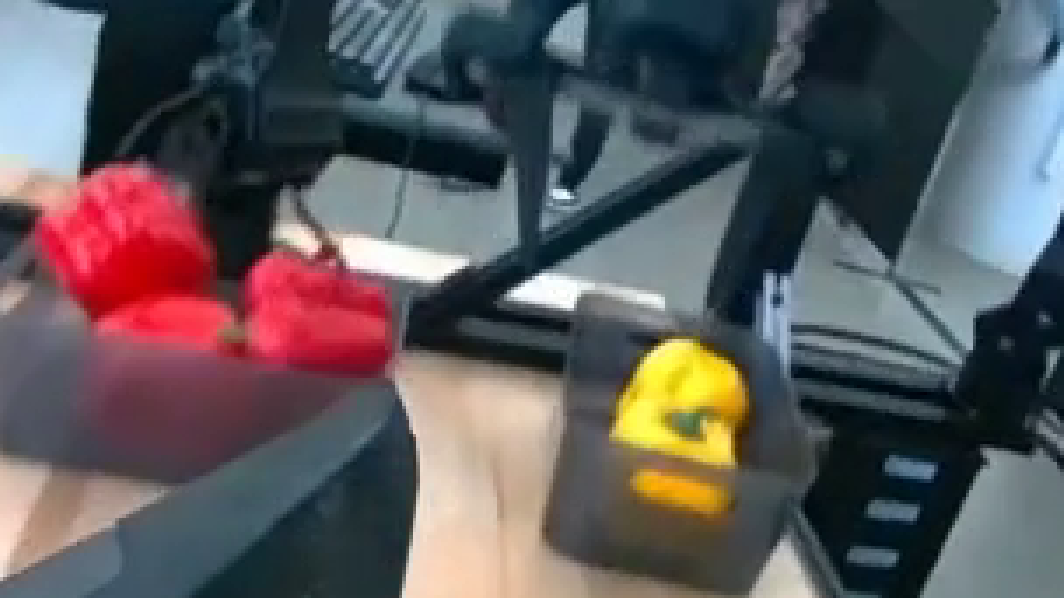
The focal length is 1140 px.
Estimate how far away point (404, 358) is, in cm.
77.1
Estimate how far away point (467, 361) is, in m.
0.791
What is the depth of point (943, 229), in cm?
522.9
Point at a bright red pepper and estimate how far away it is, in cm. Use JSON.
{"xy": [302, 333], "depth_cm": 55.2}
